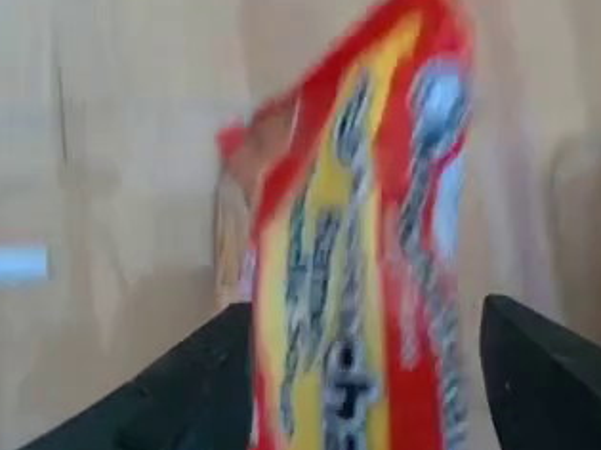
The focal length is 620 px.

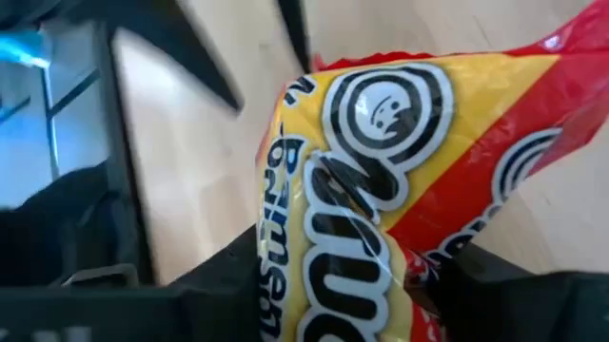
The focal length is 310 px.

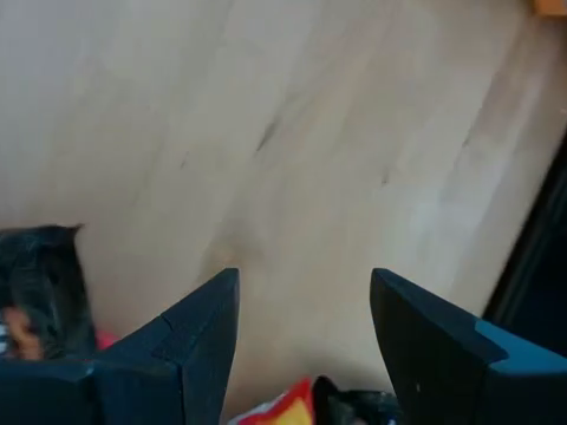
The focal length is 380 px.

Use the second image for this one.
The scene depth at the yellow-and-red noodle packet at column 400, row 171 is 0.062m.
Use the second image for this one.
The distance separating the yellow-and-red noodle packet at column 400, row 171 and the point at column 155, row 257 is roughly 0.209m.
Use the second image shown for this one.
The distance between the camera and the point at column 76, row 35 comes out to 0.300m.
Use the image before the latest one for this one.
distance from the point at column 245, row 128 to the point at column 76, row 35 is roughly 0.238m
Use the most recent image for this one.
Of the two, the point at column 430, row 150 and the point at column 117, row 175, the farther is the point at column 430, row 150.
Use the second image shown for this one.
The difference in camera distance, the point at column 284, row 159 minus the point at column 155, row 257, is -0.149m.
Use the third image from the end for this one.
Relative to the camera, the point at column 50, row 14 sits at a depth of 0.222m.
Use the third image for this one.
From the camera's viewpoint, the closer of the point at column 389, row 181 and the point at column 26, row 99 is the point at column 26, row 99.
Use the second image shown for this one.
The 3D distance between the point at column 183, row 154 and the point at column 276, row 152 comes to 0.166m.
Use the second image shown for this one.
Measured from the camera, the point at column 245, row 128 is 0.196m away.
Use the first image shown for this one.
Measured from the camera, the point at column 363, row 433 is 0.117m away.
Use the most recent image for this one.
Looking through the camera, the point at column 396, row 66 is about 0.261m away.
